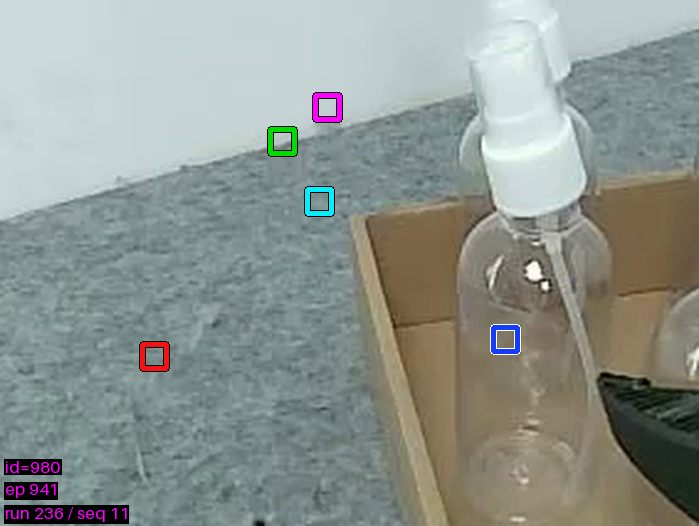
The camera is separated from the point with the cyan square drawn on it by 488 mm.
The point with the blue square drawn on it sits 290 mm from the camera.
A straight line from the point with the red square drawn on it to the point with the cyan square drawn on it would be 116 mm long.
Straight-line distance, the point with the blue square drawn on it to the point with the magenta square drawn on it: 265 mm.
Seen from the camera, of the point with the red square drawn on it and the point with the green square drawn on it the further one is the point with the green square drawn on it.
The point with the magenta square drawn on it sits 533 mm from the camera.
